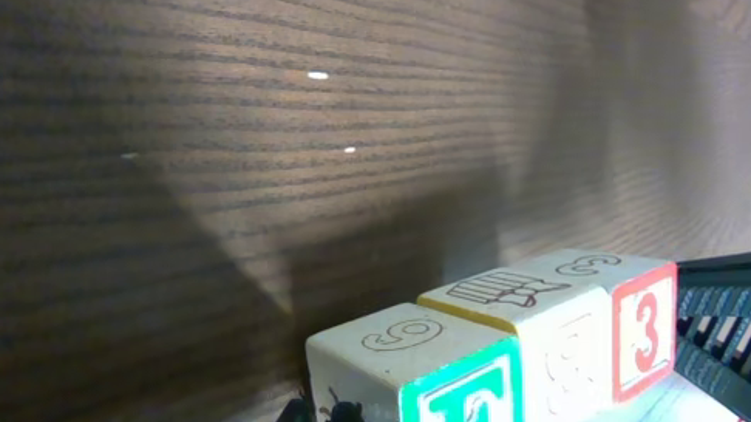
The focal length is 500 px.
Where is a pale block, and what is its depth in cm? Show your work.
Location: (553, 311)
Endpoints: (493, 270), (595, 412)
Apparent size = √((595 − 493)² + (412 − 270)²) = 175 px
Real size ≈ 3.9 cm
Distance from the camera = focal length × real size / apparent size = 500 × 3.9 / 175 = 11.1 cm
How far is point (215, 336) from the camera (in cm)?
9.6
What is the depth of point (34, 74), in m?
0.07
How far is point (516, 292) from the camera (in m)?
0.11
